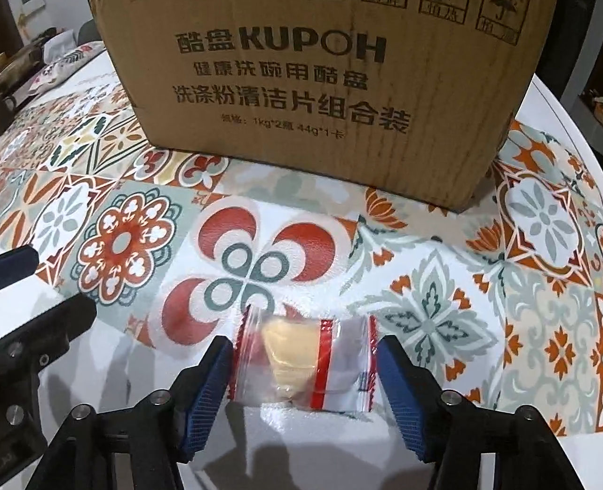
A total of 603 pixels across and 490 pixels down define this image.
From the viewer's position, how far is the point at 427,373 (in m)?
0.08

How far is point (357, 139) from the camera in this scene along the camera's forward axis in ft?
0.46

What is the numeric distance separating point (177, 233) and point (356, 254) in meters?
0.10

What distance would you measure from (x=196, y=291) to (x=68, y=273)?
0.11m

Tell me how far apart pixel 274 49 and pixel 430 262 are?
0.428 ft

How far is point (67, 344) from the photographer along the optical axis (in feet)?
0.27

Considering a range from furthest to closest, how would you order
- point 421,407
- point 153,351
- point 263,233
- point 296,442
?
point 263,233, point 153,351, point 296,442, point 421,407

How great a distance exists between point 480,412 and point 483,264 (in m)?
0.10

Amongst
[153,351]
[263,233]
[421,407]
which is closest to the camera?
[421,407]

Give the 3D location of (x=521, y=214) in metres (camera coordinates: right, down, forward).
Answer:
(0.152, -0.024, 0.158)

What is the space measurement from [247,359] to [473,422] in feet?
0.30

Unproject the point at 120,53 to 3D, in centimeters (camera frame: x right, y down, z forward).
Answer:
(-11.2, -12.1, 12.4)

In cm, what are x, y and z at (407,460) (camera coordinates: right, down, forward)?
(4.6, 9.2, 9.3)

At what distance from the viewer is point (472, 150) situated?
0.12 m

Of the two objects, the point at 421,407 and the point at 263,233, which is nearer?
the point at 421,407

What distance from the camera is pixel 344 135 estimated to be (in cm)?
14.1

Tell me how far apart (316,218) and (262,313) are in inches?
2.44

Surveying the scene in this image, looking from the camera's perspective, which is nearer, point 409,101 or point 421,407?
point 421,407

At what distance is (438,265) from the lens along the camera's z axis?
5.58 inches

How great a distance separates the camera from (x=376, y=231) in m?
0.15

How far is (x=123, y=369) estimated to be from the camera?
0.12 meters

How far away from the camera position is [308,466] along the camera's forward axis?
9.5 centimetres
